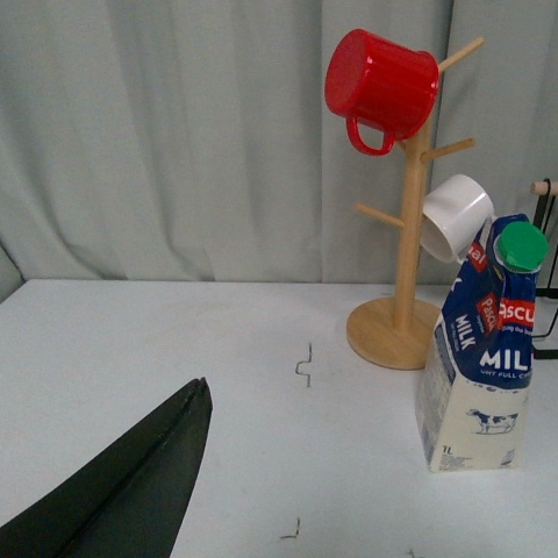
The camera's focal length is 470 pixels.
Query: With y measured downward from the top of the image, whose center has the lower y number, the red mug at [378, 83] or the mug tree?
Result: the red mug
Query: Were the small white mug at [455, 214] dragged directly toward the gripper, would it drift left or right in this view?
Result: left
Query: If you stood behind the camera looking the way it points, which hand would be on the side of the mug tree: left or right?
Result: right
